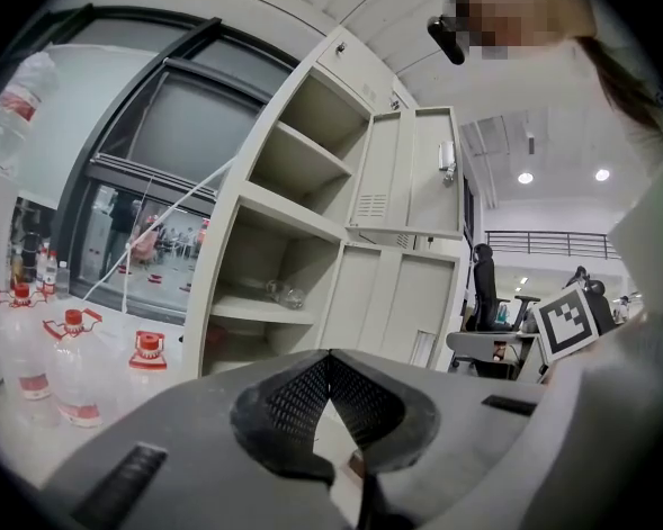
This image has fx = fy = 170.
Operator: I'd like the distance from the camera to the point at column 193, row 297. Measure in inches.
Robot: 9.0 inches
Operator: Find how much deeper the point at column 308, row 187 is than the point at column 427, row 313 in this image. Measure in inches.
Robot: 12.7 inches
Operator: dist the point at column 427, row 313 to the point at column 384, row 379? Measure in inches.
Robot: 11.3 inches
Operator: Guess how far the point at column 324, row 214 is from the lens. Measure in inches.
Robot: 21.5 inches
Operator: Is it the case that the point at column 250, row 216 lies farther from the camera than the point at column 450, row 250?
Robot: no
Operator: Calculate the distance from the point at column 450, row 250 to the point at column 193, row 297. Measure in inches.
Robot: 40.5 inches
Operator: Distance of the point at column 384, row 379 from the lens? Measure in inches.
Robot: 2.7 inches
